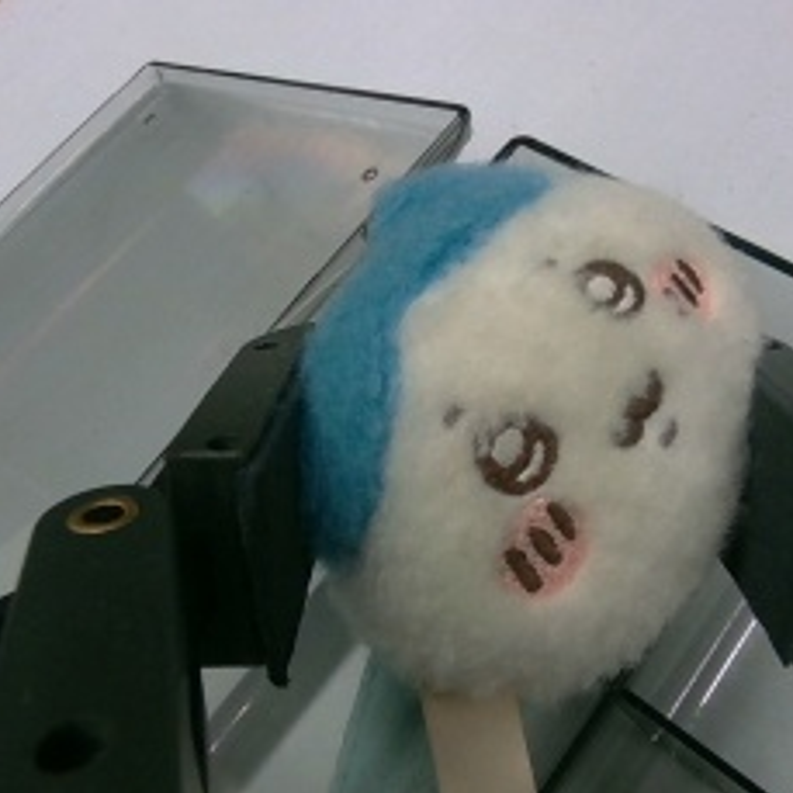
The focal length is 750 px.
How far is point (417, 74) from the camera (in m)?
0.20
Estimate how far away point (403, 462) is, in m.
0.07
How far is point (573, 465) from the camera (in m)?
0.07
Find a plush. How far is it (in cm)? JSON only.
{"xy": [531, 351], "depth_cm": 7.1}
